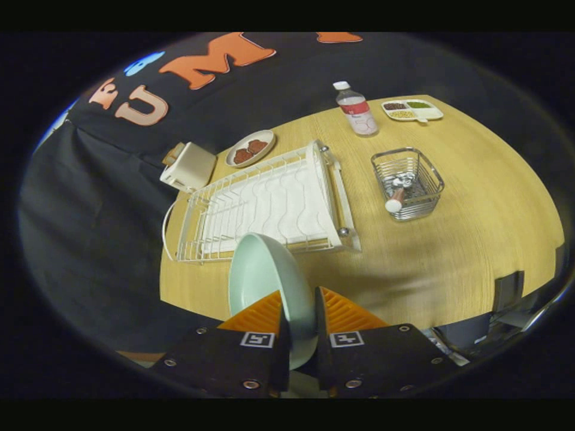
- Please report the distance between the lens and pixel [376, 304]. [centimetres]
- 27.1 cm
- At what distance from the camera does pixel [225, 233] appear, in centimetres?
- 49.8 cm
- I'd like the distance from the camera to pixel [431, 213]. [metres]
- 0.277 m
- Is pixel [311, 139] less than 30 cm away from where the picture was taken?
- no
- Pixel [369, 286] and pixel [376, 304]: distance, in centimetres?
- 3.9 cm
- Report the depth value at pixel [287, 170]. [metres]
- 0.468 m
